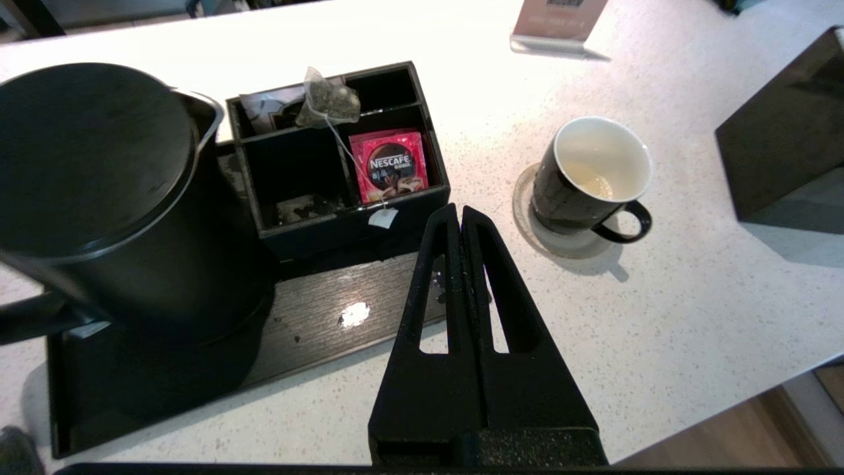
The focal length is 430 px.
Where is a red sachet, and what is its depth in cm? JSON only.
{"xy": [389, 165], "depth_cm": 38.0}
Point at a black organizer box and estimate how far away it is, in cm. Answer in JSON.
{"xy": [343, 217], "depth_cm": 34.8}
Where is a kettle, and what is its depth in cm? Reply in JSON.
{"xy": [111, 198], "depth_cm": 21.4}
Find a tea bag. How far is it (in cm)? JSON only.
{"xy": [330, 102], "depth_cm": 34.2}
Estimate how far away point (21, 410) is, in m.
0.331
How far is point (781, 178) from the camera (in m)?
0.417
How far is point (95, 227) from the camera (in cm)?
20.9
